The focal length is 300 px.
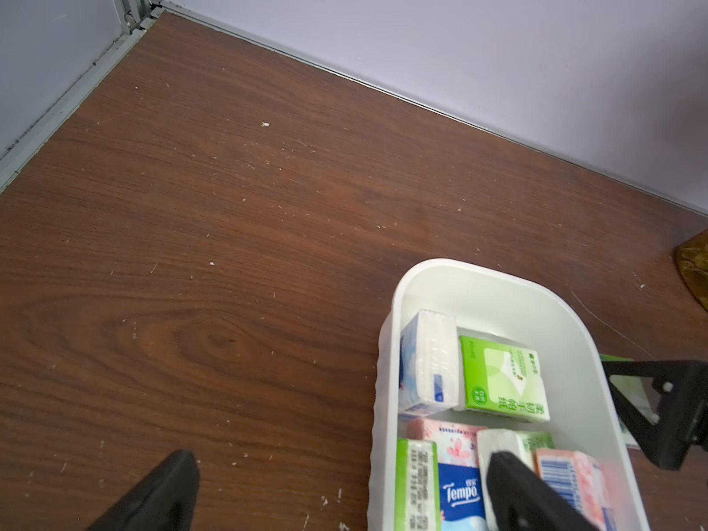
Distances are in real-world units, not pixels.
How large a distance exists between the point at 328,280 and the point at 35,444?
0.677ft

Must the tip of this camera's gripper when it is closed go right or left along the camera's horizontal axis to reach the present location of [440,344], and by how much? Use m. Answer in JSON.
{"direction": "right", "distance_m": 0.052}

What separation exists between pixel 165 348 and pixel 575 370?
29.7 centimetres

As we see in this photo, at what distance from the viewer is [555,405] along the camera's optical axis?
0.23m

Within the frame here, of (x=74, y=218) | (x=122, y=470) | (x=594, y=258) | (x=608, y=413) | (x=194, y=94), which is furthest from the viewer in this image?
(x=594, y=258)

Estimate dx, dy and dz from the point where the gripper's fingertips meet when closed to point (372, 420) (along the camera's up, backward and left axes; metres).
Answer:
(-0.051, -0.124, -0.015)

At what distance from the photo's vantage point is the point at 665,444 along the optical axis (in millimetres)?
179

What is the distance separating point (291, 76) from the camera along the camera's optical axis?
39.7cm

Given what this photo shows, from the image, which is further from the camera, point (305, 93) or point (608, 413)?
point (305, 93)

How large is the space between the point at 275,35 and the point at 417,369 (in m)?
0.46

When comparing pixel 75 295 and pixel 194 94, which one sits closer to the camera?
pixel 75 295

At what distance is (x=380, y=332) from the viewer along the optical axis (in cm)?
24.8

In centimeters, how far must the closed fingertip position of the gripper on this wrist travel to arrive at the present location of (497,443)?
13.7

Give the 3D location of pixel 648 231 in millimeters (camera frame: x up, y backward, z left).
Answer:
(46, -449, -433)

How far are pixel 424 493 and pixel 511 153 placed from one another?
44.2cm

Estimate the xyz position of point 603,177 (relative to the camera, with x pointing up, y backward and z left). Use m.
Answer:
(0.129, -0.489, -0.395)

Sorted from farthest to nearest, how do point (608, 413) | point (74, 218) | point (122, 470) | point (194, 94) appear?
point (194, 94) > point (74, 218) > point (608, 413) > point (122, 470)

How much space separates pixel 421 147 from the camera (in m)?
0.40

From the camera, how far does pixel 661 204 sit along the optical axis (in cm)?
49.9

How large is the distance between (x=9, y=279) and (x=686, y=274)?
0.71 meters

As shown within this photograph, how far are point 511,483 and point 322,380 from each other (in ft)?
0.53

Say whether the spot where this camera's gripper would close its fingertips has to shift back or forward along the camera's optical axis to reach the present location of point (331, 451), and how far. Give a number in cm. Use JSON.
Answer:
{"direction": "forward", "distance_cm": 10.7}

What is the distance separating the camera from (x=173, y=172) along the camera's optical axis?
0.902ft

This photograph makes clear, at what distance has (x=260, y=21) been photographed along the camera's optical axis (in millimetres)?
425

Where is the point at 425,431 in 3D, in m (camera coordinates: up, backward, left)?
(-0.103, -0.191, -0.047)

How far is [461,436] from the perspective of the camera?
0.20 metres
